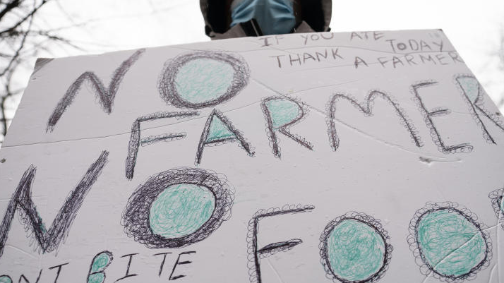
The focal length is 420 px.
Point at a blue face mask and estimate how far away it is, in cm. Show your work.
Pixel: (265, 9)
Edge pixels: (231, 3), (294, 15)
Apparent span = √((294 − 231)² + (15 − 3)²) = 64 px
True span ≈ 13.8 cm
Distance = focal length × true span ÷ apparent span = 420 × 13.8 ÷ 64 = 90.6 cm
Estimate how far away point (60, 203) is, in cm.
55.4
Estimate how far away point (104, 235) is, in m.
0.53
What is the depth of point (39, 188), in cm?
56.7
